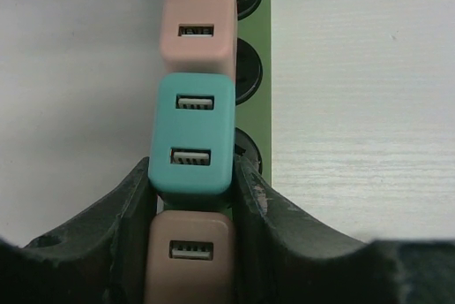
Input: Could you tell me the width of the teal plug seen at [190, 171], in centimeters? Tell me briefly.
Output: The true width of the teal plug seen at [190, 171] is 2.5 cm.
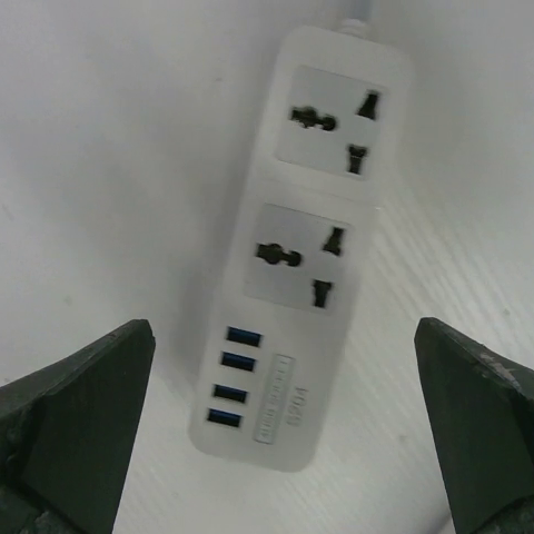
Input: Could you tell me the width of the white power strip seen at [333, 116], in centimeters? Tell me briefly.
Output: The true width of the white power strip seen at [333, 116] is 4.7 cm.
